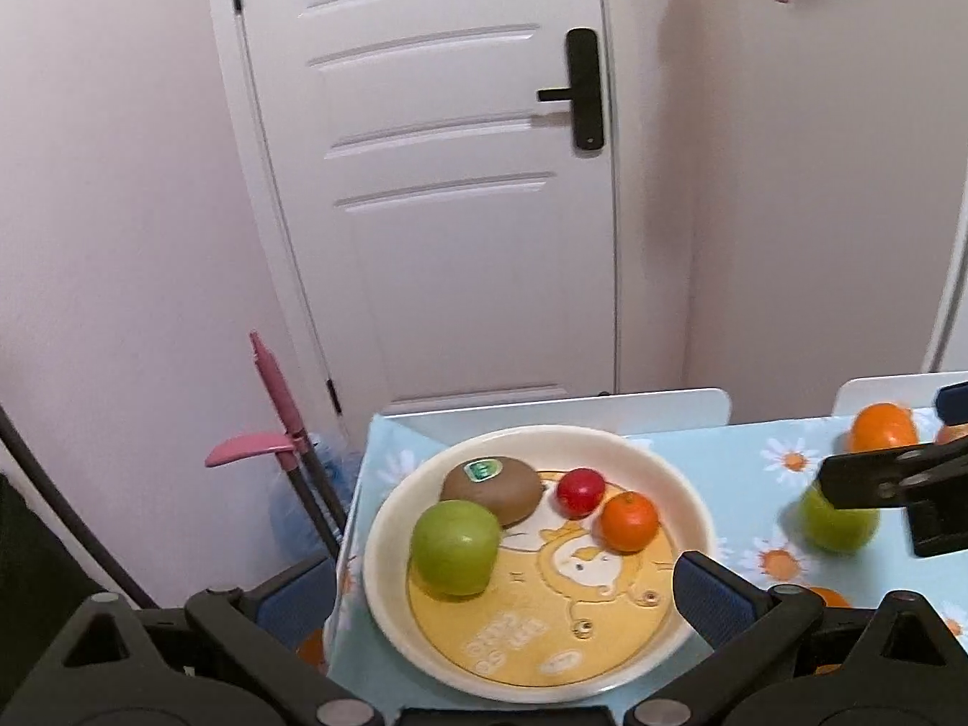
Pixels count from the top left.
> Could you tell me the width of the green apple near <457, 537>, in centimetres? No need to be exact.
about 5 centimetres
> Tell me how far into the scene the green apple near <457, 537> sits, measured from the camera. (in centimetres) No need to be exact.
about 28 centimetres
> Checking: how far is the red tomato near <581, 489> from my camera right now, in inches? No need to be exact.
about 13 inches
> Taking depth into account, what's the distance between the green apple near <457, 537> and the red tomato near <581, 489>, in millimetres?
about 92 millimetres
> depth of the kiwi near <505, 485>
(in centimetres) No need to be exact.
about 33 centimetres
